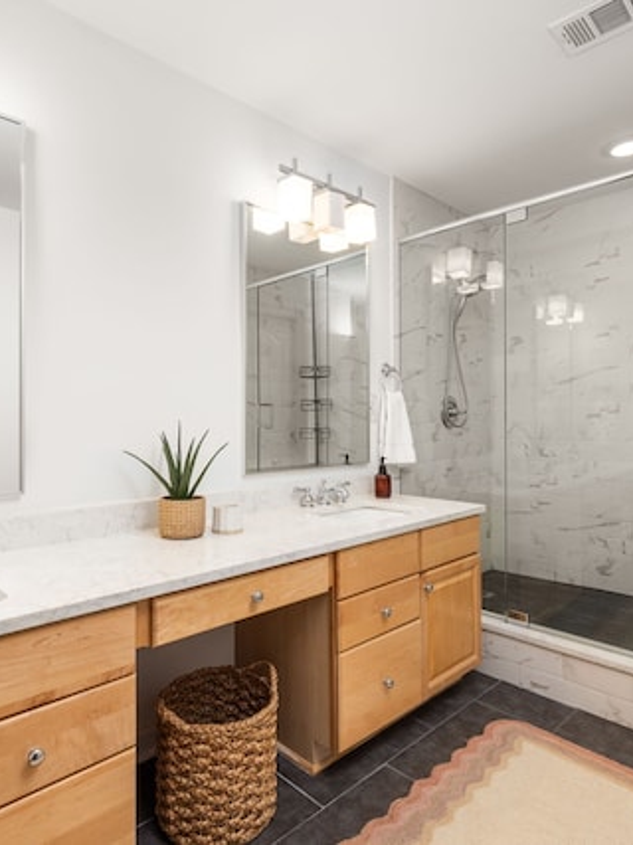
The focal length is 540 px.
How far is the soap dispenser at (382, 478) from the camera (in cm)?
259.0
